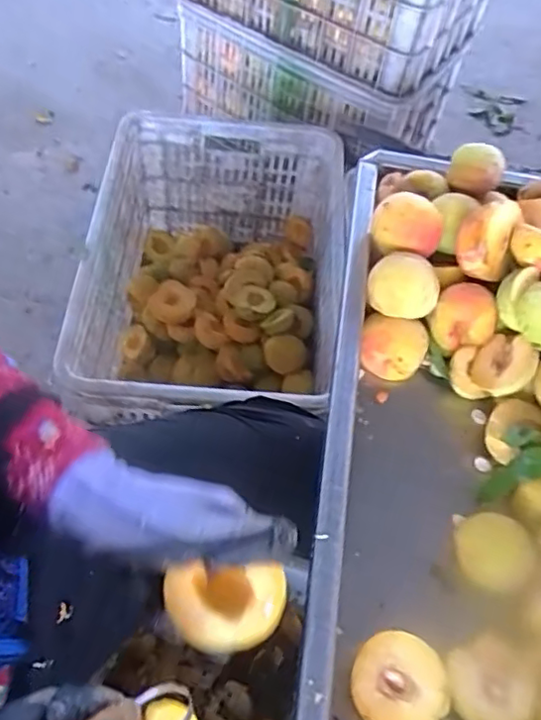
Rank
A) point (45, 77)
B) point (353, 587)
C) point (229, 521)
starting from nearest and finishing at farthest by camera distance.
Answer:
point (229, 521) → point (353, 587) → point (45, 77)

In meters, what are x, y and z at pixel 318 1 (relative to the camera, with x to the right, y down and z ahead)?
(0.080, -0.595, 1.023)

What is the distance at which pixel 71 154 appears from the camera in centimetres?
128.7

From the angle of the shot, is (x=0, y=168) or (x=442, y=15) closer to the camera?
(x=442, y=15)

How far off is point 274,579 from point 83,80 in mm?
1414

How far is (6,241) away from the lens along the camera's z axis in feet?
3.855

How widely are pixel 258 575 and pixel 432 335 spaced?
322mm

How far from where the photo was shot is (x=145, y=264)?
1124mm

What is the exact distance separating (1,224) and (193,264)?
45.2 centimetres

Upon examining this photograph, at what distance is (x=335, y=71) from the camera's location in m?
1.088

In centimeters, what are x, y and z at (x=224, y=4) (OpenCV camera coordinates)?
(-8.4, -64.8, 111.8)

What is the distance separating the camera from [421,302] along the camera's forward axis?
568mm

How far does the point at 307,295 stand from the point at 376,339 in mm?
418

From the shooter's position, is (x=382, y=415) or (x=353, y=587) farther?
(x=382, y=415)

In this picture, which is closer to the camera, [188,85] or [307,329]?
[307,329]

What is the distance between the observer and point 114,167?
2.957 feet

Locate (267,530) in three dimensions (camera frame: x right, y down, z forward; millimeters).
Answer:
(-2, 102, 355)

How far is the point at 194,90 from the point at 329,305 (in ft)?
2.345

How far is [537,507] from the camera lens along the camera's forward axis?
508 mm

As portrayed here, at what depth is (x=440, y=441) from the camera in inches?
22.41

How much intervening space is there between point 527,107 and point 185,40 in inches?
36.24

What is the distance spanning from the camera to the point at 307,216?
111.7cm

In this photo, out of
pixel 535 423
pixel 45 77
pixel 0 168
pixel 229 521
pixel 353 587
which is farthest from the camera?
pixel 45 77
